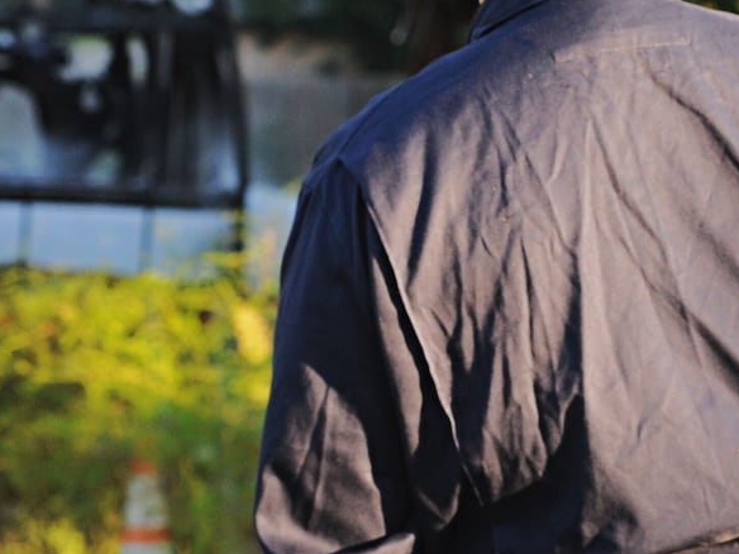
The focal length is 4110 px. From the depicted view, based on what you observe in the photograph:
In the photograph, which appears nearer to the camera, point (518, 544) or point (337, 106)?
point (518, 544)

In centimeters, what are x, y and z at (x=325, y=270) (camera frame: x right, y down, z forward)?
(-4, -1, 396)

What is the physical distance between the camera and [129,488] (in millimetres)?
16691

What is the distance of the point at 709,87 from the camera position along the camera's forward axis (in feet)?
13.6

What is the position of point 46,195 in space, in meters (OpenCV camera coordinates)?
(-1.99, -0.50, 25.38)

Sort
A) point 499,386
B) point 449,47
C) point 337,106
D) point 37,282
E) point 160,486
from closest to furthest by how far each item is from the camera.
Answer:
point 499,386, point 160,486, point 37,282, point 449,47, point 337,106

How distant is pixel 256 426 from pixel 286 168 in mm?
22663

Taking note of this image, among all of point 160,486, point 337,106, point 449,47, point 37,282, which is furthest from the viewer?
point 337,106

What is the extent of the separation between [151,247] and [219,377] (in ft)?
24.7

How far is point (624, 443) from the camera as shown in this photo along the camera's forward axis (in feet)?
13.0

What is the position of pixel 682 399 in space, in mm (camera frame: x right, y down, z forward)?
(307, 120, 4019)

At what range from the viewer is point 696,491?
3978mm

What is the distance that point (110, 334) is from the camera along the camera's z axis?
18.5 m

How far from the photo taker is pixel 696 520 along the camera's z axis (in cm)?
397

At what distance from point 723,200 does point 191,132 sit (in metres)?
23.1

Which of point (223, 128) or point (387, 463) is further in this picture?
point (223, 128)

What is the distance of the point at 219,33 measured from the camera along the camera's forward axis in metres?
27.3

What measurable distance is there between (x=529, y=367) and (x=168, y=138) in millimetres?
23068

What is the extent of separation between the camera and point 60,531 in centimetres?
1720

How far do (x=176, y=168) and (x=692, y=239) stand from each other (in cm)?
2278

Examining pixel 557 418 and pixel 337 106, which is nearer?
pixel 557 418

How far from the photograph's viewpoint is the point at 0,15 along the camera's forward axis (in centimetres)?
2663

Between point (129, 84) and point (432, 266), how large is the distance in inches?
915
